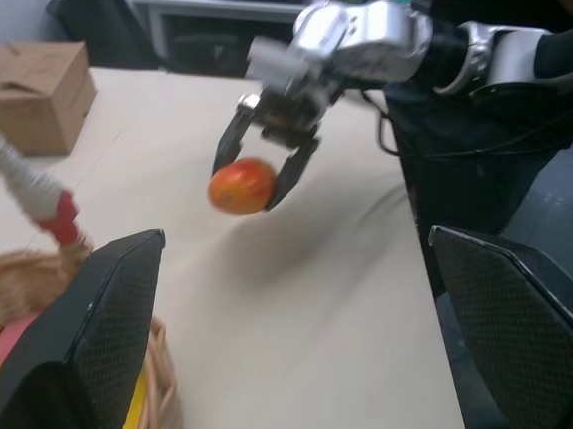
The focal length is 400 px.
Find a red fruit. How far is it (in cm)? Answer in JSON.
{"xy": [241, 187], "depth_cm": 34.8}
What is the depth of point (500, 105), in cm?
34.8
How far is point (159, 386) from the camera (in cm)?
19.1
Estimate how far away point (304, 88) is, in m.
0.31
